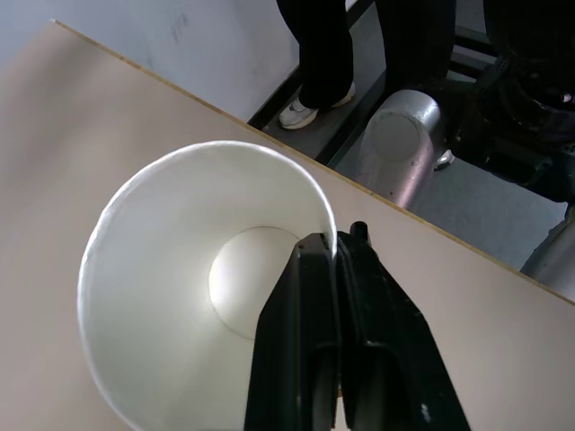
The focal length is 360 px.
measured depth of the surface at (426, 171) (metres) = 0.400
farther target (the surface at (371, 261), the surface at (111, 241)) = surface at (111, 241)
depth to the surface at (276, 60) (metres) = 0.988
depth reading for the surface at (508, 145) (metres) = 0.321
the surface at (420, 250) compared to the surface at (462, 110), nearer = surface at (420, 250)
